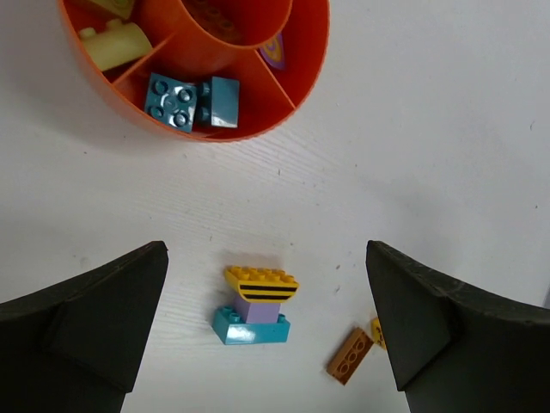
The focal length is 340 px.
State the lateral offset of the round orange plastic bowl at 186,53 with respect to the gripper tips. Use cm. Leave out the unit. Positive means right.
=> -4.3
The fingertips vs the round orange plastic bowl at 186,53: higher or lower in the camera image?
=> lower
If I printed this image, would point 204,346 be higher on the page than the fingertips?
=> no
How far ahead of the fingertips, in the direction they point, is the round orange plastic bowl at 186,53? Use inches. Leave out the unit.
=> 3.9
